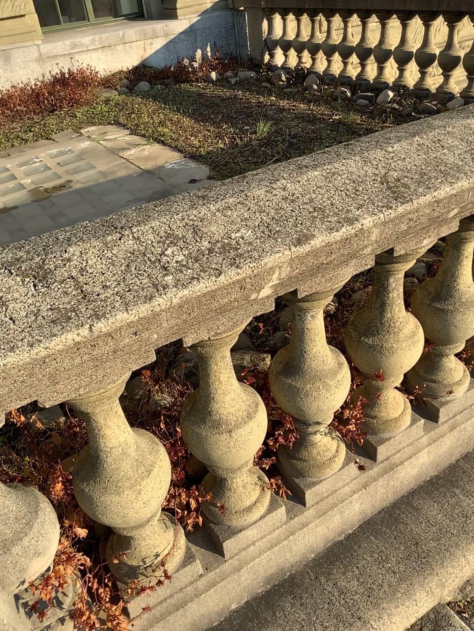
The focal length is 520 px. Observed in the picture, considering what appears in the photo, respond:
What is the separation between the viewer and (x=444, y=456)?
1.65m

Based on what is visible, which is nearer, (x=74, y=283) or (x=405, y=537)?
(x=74, y=283)

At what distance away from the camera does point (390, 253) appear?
47.9 inches

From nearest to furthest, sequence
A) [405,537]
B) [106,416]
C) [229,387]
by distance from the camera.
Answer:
[106,416], [229,387], [405,537]

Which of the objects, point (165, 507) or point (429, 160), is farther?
point (165, 507)

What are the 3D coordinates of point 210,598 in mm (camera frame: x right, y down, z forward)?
(-65, 722, 1301)

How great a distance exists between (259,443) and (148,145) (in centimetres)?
349

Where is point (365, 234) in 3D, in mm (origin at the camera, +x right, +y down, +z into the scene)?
(233, -134, 942)

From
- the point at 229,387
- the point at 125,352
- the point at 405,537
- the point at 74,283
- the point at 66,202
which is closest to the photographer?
the point at 74,283

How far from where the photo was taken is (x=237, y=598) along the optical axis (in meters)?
1.38

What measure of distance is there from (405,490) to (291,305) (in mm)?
828

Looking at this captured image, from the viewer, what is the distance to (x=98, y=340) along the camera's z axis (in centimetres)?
75

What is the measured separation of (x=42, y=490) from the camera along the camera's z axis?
1.14 metres

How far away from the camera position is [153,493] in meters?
1.08

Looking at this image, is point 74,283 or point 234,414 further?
point 234,414

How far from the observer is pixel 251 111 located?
462 cm

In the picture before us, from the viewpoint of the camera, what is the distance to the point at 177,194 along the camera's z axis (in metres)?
1.02

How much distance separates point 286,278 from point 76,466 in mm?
616

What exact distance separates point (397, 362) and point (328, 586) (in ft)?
2.12

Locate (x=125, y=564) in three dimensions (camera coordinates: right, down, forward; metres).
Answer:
(-0.26, 0.60, 1.22)

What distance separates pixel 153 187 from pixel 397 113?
7.75 feet

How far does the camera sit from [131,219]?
93 centimetres

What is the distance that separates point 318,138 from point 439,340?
2.73 meters
